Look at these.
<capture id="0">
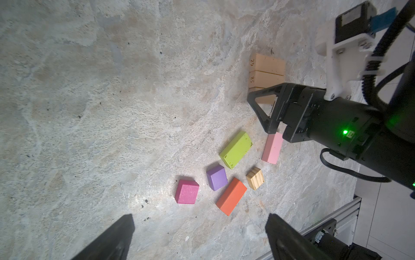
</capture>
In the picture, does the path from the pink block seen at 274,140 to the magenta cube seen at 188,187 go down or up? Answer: down
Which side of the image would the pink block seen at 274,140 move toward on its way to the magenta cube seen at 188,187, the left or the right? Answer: left
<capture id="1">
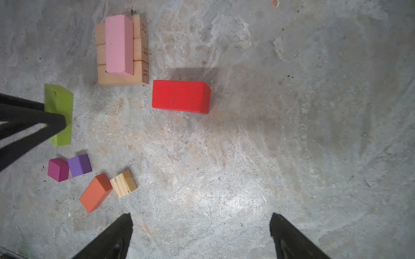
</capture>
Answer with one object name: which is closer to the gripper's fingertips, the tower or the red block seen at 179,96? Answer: red block
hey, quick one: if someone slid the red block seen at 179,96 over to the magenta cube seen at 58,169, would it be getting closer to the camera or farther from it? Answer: farther
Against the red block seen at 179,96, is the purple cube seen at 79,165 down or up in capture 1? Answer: down
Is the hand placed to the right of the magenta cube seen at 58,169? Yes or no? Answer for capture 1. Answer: Yes
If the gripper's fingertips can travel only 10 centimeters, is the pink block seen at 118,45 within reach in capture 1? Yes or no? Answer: No
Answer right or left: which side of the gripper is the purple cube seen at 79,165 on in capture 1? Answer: left
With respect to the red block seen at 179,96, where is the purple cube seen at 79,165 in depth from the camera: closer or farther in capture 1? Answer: farther
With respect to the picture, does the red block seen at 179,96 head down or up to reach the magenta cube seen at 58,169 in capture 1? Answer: down
